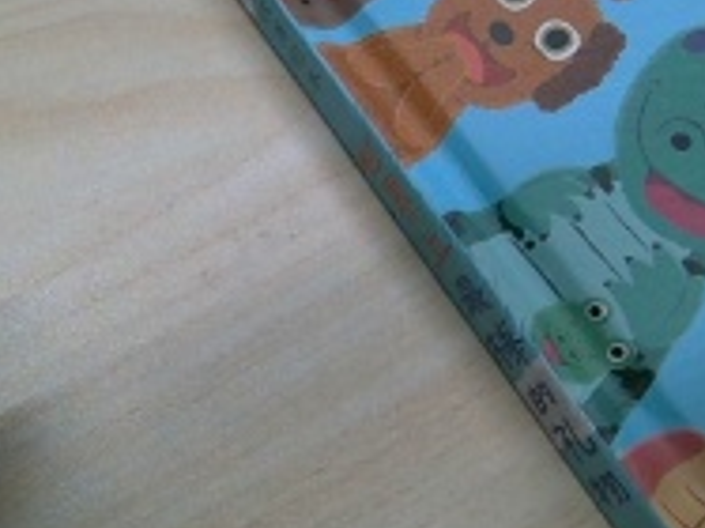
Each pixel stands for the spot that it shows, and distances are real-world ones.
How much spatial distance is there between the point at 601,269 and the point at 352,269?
0.116 feet

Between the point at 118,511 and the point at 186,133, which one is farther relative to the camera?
the point at 186,133

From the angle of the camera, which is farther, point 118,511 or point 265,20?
point 265,20

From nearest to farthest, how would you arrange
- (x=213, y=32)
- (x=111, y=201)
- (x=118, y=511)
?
(x=118, y=511), (x=111, y=201), (x=213, y=32)

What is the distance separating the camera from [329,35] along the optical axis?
0.434 feet

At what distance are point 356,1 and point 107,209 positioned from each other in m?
0.053

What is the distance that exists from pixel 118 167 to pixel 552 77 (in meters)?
0.064

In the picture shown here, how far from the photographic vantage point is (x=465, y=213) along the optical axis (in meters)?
0.117

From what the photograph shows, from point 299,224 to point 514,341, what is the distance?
0.036m

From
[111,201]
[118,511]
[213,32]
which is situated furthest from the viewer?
[213,32]

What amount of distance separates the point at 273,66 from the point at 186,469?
6.9 centimetres

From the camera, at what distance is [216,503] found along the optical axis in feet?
0.329

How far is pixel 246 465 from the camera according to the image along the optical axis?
103 millimetres

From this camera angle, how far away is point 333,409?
110 millimetres

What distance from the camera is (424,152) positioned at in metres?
0.122

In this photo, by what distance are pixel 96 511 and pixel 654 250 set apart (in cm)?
7.6

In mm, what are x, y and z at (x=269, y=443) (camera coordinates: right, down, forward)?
(-11, 23, 105)

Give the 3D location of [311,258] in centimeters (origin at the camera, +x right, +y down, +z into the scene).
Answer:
(-0.6, -0.1, 12.0)

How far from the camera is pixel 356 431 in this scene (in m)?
0.109

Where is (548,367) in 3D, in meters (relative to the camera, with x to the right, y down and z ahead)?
(0.023, 0.013, 0.100)

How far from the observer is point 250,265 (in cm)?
11.7

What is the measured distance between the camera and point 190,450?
103 mm

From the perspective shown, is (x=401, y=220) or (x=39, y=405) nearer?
(x=39, y=405)
